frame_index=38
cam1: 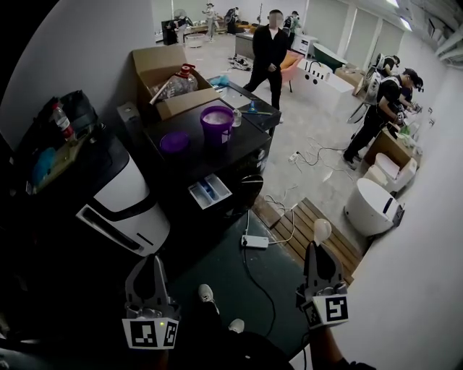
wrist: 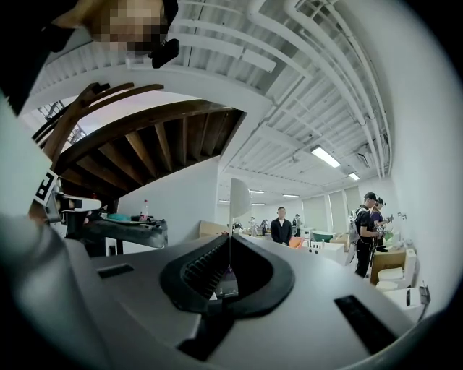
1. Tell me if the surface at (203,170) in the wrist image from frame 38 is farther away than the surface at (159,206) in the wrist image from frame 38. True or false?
true
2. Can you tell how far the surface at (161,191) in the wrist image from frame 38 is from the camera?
1.68 m
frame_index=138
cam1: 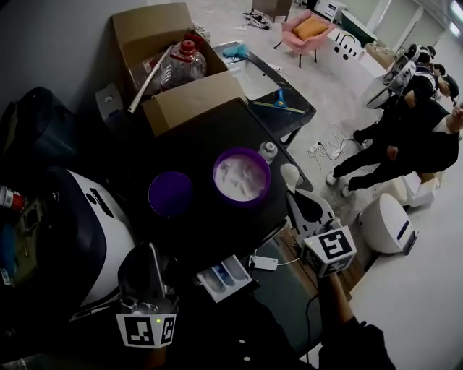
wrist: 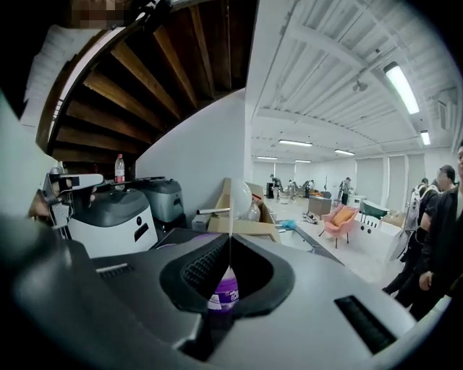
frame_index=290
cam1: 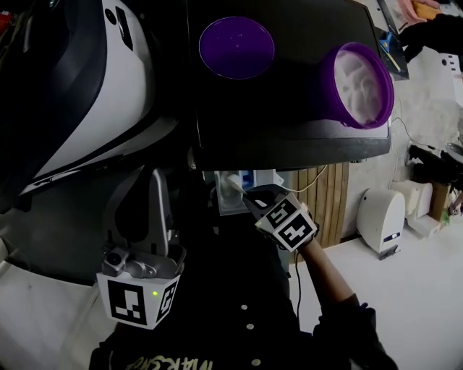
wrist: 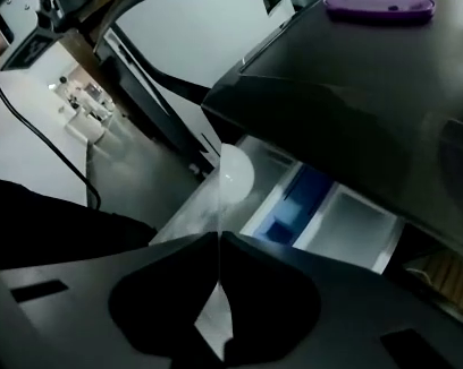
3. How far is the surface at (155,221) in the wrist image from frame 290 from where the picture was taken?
1.25 m
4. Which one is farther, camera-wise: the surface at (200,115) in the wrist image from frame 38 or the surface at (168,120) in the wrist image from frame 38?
the surface at (200,115) in the wrist image from frame 38
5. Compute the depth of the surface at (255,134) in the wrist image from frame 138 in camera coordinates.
3.26 m
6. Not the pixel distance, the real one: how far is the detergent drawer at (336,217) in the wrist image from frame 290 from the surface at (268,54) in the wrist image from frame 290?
0.18 m
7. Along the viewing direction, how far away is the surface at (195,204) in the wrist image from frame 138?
1.48 m
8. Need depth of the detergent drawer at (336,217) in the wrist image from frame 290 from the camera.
0.13 m
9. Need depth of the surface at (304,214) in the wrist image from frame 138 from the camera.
3.44 m
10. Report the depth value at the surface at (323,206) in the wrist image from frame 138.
3.09 m
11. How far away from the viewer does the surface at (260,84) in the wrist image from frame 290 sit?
0.14 m
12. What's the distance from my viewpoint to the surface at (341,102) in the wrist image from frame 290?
0.10 m
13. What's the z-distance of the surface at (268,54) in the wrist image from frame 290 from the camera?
0.15 m
